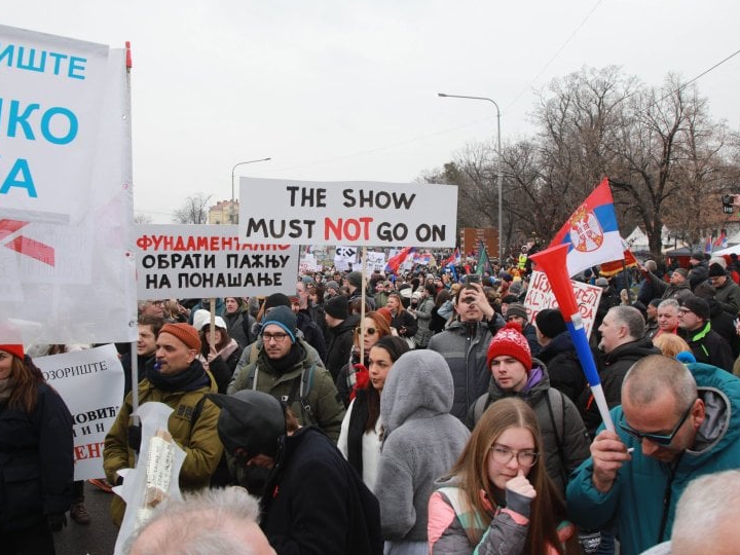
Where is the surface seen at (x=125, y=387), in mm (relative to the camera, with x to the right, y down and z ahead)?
(-2387, 1081, 6606)

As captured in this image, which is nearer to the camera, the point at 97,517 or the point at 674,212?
the point at 97,517

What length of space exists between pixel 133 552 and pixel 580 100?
160 feet

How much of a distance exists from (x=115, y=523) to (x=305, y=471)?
180cm

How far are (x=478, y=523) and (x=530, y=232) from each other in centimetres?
4537

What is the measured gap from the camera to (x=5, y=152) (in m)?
3.22

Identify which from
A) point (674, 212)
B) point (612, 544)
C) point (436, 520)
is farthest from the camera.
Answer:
point (674, 212)

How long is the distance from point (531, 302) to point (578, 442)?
488 centimetres

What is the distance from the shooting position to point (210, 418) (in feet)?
12.1

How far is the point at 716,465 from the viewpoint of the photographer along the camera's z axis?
92.9 inches

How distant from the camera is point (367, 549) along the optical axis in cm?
267

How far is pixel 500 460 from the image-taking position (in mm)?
2602

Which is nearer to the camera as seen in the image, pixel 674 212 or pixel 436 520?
pixel 436 520

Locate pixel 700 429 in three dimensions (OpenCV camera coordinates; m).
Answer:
(1.18, 0.54, 2.40)

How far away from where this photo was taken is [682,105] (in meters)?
40.9

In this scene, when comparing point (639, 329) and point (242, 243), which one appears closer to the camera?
point (639, 329)

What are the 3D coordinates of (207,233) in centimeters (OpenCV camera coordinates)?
(-167, -45, 694)

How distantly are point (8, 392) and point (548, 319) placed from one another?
3.96 metres

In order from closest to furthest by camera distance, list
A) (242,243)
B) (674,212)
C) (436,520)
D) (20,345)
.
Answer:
1. (436,520)
2. (20,345)
3. (242,243)
4. (674,212)

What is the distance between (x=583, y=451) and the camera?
3.54 metres

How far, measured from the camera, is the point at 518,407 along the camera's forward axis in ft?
8.84

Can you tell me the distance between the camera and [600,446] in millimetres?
2428

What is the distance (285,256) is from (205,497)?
221 inches
